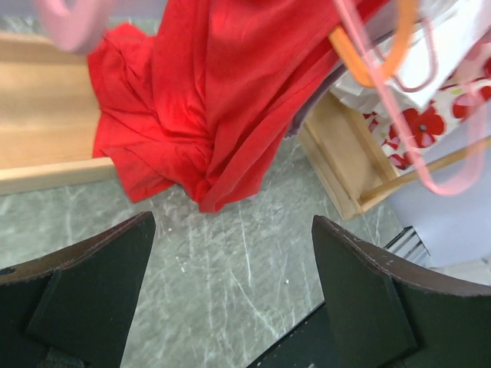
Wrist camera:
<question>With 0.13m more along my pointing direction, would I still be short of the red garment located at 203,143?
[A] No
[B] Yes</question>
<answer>[B] Yes</answer>
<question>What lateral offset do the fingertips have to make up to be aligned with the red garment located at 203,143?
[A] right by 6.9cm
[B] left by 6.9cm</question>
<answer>[B] left by 6.9cm</answer>
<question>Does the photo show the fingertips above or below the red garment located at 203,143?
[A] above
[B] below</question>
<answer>[B] below</answer>
